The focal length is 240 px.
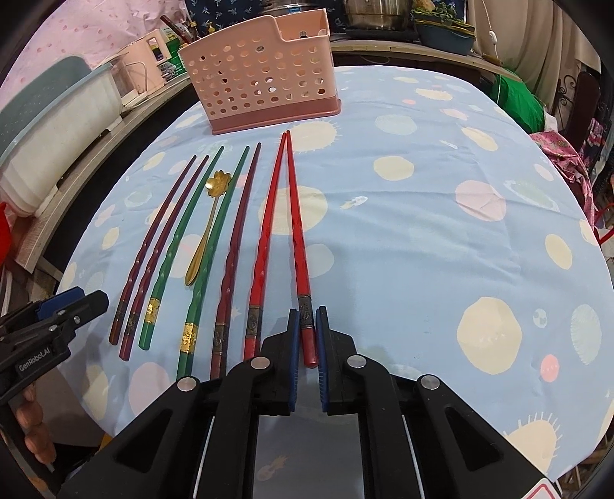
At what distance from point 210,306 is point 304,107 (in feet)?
0.81

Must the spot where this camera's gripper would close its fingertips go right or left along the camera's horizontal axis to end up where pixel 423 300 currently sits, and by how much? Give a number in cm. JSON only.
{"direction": "right", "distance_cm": 6.3}

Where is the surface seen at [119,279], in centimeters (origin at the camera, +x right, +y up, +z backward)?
(-18.4, -2.1, -17.6)

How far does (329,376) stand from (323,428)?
0.05m

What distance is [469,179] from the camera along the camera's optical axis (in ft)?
0.53

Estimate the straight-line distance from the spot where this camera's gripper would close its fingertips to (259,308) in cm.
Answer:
3.1

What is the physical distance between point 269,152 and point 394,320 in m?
0.20

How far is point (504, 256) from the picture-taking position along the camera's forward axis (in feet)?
0.40

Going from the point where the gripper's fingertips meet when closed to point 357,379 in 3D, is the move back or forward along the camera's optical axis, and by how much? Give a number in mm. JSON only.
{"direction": "back", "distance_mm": 58}

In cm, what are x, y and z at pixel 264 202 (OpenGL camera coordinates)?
(-3.6, 4.5, -18.7)

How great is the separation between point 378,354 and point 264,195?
14.9 centimetres

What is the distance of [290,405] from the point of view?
6.5 cm

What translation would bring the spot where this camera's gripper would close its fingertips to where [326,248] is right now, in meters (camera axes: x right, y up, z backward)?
(0.010, 0.043, -0.023)

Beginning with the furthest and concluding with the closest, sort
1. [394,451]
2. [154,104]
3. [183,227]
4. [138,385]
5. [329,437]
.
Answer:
[154,104] > [183,227] > [138,385] > [329,437] > [394,451]

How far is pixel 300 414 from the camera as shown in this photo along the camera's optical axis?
10.1 centimetres

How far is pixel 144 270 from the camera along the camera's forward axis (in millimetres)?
174

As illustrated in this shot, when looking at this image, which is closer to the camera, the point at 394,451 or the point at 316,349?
the point at 394,451

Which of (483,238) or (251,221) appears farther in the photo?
(251,221)

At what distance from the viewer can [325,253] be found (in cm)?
15.0

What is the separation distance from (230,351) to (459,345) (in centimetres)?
12.9

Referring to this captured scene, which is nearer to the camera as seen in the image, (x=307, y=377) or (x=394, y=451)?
(x=394, y=451)

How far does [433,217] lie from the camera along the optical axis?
149 millimetres

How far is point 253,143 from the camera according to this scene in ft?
0.81

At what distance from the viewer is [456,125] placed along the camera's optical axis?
0.21 meters

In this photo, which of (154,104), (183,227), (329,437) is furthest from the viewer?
(154,104)

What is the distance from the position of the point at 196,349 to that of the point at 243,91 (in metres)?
0.28

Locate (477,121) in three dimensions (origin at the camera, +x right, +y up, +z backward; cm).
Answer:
(22.3, 17.9, -21.5)
